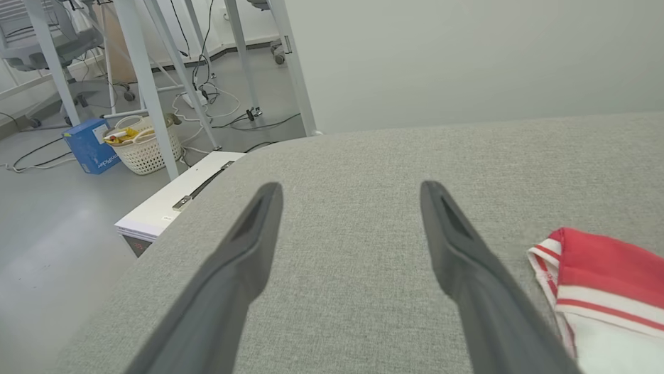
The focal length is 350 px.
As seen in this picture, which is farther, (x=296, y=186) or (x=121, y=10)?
(x=121, y=10)

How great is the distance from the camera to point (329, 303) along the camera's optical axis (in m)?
0.253

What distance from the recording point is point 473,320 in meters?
0.071

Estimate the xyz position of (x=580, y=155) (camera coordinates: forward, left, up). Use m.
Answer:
(0.318, -0.235, 0.030)

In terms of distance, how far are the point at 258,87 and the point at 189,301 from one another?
2.204 meters

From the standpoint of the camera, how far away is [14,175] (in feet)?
6.241

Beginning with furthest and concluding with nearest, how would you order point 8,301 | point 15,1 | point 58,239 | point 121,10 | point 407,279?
point 15,1 → point 58,239 → point 8,301 → point 121,10 → point 407,279

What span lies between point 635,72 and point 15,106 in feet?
11.655

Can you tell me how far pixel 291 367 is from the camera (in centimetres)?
22.5

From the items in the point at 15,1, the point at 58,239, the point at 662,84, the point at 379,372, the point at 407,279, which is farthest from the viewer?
the point at 15,1

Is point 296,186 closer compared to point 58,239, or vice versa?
point 296,186

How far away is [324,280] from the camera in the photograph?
0.271m

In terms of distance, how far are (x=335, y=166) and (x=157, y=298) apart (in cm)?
22.1

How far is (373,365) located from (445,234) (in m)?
0.162

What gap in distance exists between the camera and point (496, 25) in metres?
0.554

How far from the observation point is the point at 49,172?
5.933 ft

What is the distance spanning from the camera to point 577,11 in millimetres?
506

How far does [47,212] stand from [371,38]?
1.519 meters

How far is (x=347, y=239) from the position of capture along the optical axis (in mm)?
299

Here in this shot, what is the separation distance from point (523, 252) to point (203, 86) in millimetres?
2444

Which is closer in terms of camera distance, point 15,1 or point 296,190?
point 296,190

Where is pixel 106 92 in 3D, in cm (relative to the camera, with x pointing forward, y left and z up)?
(255.5, 167.4, 70.8)

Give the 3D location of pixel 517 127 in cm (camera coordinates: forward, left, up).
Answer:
(40.2, -22.0, 7.0)
